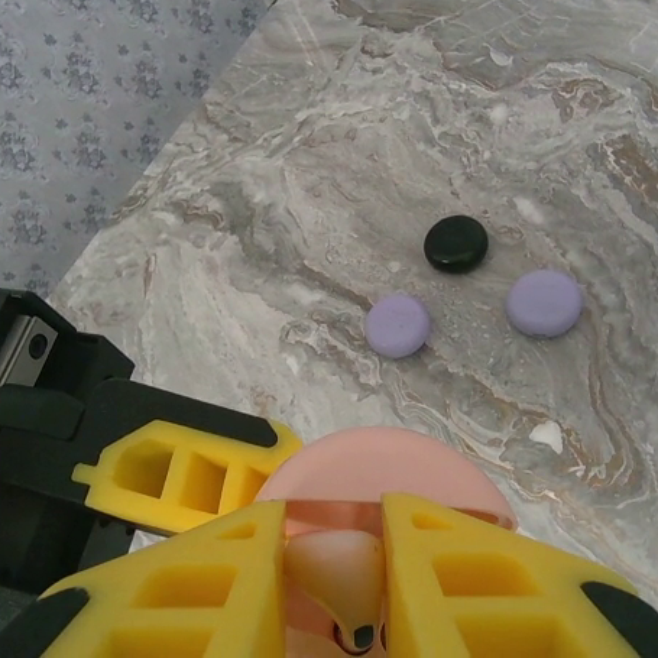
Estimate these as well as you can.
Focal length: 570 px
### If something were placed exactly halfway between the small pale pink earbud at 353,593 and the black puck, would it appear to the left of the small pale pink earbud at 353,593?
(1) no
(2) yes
1

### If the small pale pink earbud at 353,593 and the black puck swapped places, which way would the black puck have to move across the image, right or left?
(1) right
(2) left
2

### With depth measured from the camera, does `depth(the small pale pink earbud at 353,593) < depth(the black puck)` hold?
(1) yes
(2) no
1

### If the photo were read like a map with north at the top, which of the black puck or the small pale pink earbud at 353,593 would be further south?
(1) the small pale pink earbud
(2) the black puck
1

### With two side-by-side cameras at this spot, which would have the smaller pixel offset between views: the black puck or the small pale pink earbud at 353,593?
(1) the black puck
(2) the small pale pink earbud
1

